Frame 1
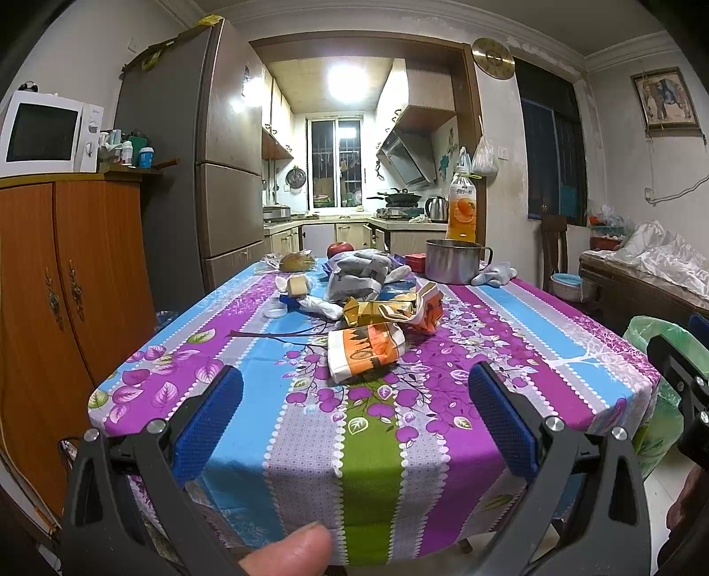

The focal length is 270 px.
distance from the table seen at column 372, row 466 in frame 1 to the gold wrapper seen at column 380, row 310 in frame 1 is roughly 188 millimetres
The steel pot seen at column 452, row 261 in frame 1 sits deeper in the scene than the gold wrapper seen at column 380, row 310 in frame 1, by 262 millimetres.
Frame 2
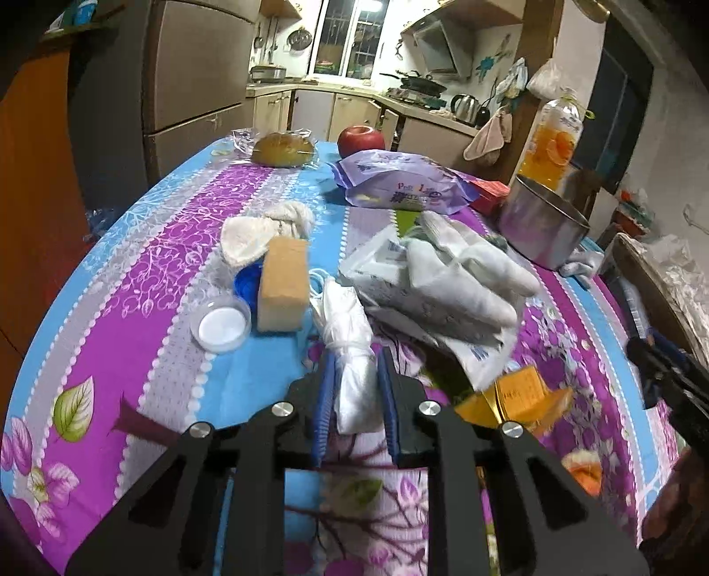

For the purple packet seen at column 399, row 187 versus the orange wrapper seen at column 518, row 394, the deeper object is the purple packet.
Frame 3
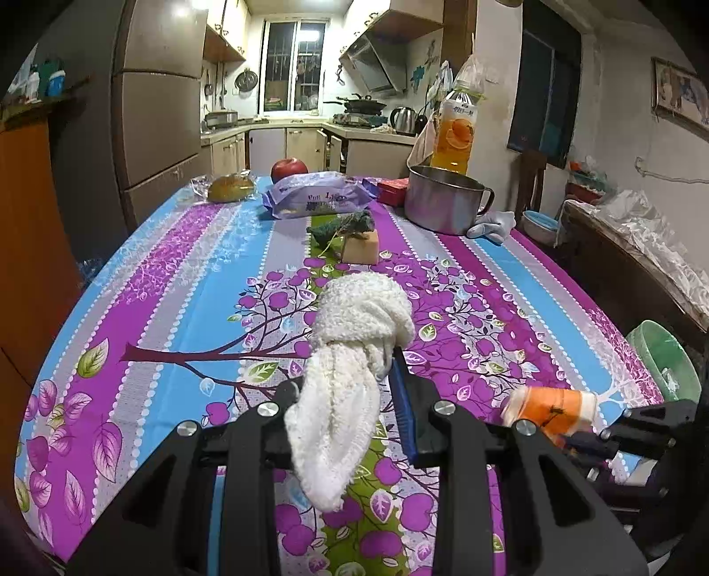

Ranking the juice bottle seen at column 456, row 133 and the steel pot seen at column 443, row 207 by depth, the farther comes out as the juice bottle.
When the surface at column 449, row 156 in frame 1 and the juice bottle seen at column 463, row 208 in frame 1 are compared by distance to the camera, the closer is the juice bottle seen at column 463, row 208 in frame 1.
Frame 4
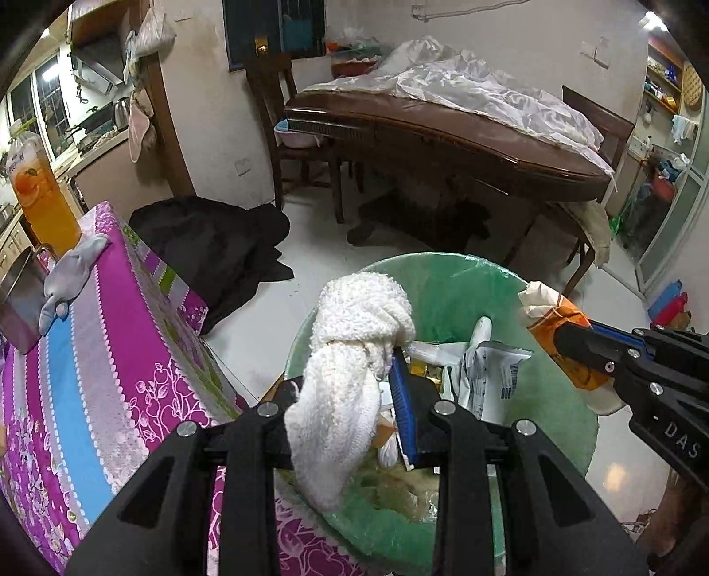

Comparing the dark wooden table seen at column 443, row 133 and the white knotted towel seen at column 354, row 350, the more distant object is the dark wooden table.
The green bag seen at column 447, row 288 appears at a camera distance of 255 millimetres.
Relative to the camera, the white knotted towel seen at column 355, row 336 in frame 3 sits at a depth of 101 millimetres.
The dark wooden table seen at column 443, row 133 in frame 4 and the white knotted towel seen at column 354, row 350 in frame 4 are 487 millimetres apart.
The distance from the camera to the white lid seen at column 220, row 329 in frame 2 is 163 millimetres.
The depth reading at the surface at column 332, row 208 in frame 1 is 3729 millimetres.
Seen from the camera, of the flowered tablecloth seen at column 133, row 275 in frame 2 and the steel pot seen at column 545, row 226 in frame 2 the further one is the steel pot.
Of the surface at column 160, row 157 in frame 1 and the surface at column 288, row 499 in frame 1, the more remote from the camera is the surface at column 160, row 157 in frame 1.
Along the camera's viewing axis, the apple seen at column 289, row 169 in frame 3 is 503 millimetres out.
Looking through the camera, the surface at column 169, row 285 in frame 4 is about 607 millimetres away.
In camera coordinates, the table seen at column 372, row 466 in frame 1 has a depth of 168 millimetres.
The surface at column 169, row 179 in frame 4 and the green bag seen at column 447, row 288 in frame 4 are 1614 millimetres apart.
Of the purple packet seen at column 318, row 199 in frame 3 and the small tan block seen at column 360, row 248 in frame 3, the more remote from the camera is the purple packet.
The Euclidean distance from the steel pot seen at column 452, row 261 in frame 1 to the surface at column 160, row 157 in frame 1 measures 1079 millimetres.
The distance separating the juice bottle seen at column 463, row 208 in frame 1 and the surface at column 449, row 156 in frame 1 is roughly 1562 millimetres.
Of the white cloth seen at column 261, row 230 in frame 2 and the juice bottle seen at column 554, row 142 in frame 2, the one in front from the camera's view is the white cloth.
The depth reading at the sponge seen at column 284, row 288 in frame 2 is 150 millimetres.
